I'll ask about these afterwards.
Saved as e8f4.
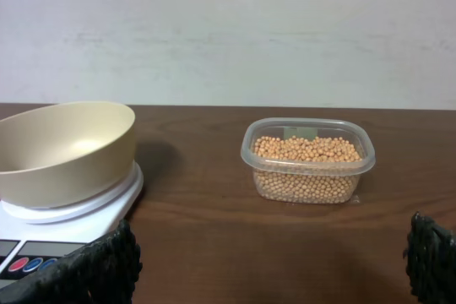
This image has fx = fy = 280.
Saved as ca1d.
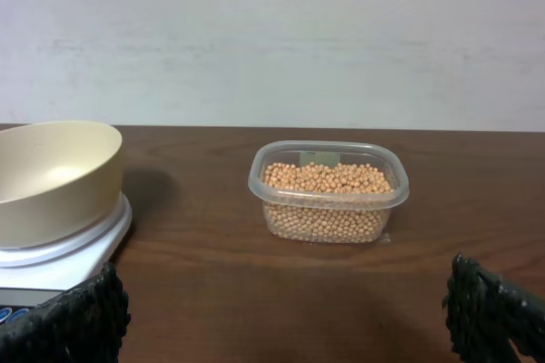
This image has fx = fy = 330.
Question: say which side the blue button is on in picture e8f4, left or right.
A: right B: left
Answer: B

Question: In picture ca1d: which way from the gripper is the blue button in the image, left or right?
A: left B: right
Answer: A

